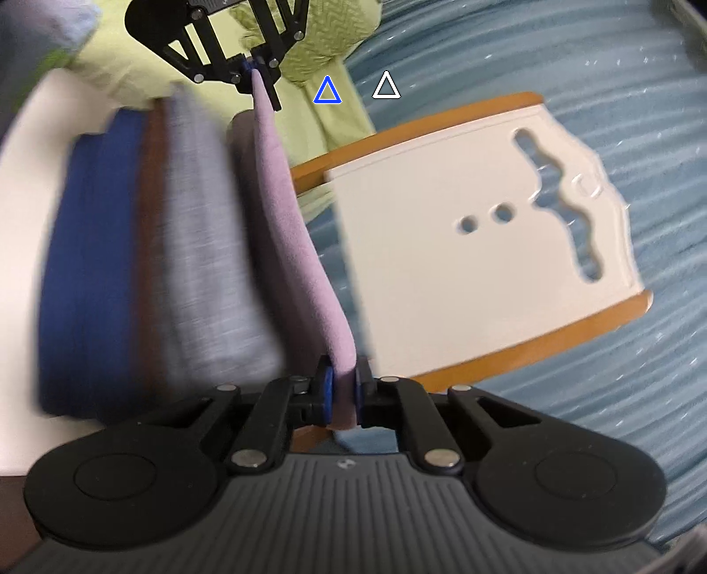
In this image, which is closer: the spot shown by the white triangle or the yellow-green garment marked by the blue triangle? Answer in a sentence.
Weighing the spot shown by the white triangle against the yellow-green garment marked by the blue triangle for camera distance, the nearer is the yellow-green garment marked by the blue triangle.
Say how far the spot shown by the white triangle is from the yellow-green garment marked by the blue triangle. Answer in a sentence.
The Euclidean distance from the spot shown by the white triangle to the yellow-green garment marked by the blue triangle measures 33.3 cm.
